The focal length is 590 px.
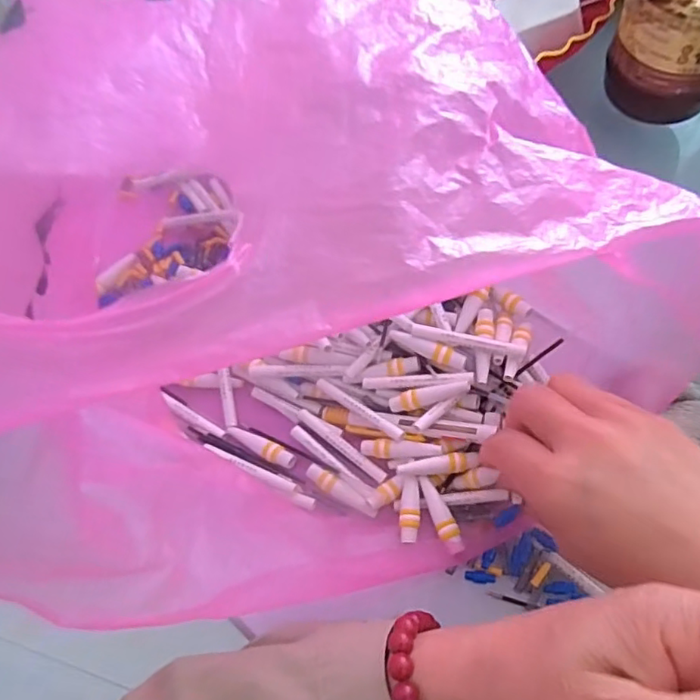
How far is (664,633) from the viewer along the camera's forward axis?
15.7 centimetres

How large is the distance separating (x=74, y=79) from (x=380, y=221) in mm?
99

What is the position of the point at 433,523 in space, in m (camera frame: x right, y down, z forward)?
(0.045, 0.094, 0.304)

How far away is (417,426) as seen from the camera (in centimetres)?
31.4

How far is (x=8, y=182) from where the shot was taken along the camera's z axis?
0.164m

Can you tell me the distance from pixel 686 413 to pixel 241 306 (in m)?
0.253

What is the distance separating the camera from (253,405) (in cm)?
36.3

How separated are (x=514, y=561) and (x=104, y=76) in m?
0.272

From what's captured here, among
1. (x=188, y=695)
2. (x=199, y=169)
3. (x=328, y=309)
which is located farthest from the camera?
(x=188, y=695)

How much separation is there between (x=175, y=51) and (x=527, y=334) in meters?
0.219

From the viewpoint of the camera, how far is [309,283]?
16.4cm

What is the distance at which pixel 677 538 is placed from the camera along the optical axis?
206 millimetres

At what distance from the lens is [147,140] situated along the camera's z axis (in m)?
0.186

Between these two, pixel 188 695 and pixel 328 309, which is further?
pixel 188 695

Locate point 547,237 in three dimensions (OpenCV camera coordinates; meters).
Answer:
(0.061, -0.033, 0.181)

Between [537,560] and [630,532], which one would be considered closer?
[630,532]

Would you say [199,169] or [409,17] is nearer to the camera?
[199,169]

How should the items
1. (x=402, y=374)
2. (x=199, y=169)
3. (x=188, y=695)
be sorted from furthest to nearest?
1. (x=402, y=374)
2. (x=188, y=695)
3. (x=199, y=169)

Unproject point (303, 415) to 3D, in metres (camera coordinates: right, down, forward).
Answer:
(-0.025, 0.040, 0.343)

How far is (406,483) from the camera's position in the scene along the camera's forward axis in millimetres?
314

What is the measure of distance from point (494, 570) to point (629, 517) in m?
0.104

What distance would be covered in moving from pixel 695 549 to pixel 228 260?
19.1 centimetres

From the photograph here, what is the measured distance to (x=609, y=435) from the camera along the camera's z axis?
0.754 feet
